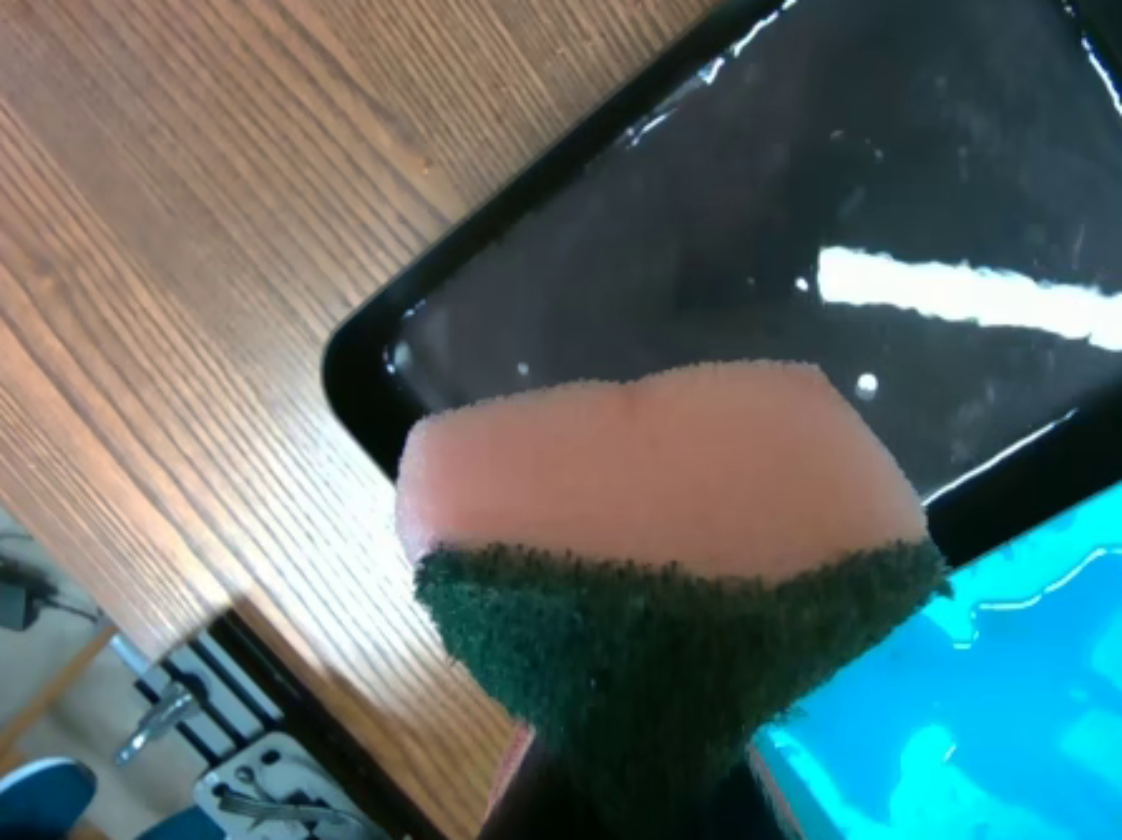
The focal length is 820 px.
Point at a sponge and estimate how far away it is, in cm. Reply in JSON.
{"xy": [670, 549], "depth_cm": 6.9}
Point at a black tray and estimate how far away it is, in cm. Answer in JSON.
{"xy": [962, 121], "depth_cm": 26.0}
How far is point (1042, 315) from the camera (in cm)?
27.5
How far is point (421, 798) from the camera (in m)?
0.386
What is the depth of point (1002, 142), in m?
0.260
